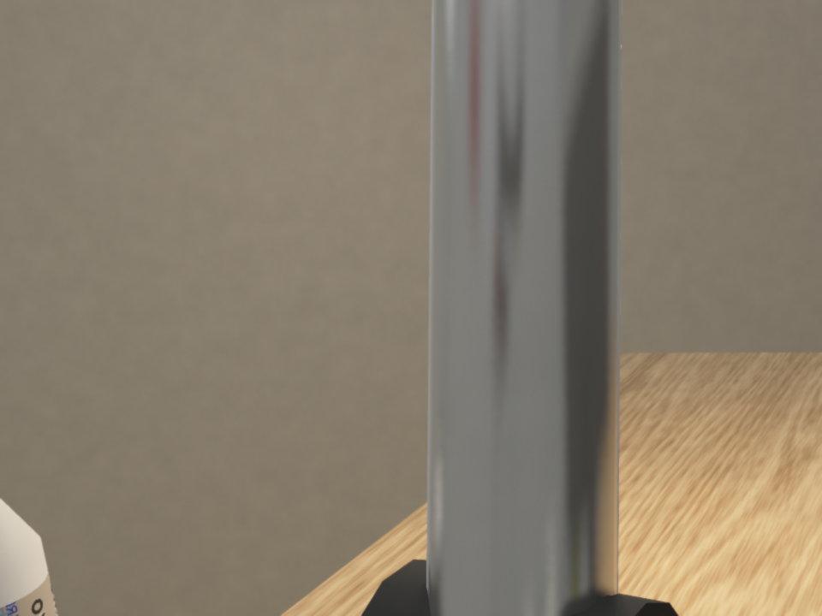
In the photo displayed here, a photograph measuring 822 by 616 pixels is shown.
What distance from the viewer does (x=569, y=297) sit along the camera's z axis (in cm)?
33.5

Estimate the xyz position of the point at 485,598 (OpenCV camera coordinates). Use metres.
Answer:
(0.025, 0.098, 0.334)

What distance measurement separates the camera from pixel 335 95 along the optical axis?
7.888 ft

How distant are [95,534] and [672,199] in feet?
5.586

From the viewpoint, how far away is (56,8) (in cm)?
228.1

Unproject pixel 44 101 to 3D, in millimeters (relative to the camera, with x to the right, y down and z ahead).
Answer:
(-854, -483, 2309)

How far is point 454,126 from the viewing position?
13.66 inches

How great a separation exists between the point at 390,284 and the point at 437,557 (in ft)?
7.060

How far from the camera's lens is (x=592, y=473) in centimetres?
33.8

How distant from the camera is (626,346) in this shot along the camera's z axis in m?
2.616

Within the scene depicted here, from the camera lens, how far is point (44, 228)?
235.3cm

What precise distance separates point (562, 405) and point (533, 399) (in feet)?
0.034

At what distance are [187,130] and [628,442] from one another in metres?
1.574

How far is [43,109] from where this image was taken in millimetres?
2312

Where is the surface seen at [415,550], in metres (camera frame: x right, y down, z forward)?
(0.004, 0.226, 0.921)

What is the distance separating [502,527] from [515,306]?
7.4 centimetres

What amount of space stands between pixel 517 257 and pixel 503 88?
5.8 cm

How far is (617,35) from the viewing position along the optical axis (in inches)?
13.97
